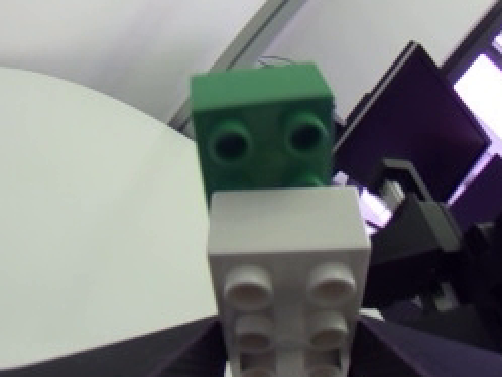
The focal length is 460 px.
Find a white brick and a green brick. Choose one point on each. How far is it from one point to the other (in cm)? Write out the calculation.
White brick: pixel (293, 299), depth ≈ 9.5 cm
Green brick: pixel (261, 128), depth ≈ 9.2 cm
Difference across the image ≈ 3.6 cm
Depth difference = 9.5 − 9.2 = 0.3 cm
Distance = √(difference across the image² + depth difference²) = √(3.6² + 0.3²) = 3.6 cm
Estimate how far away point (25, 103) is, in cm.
59.6
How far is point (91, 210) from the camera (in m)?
0.53
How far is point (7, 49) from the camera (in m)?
0.63
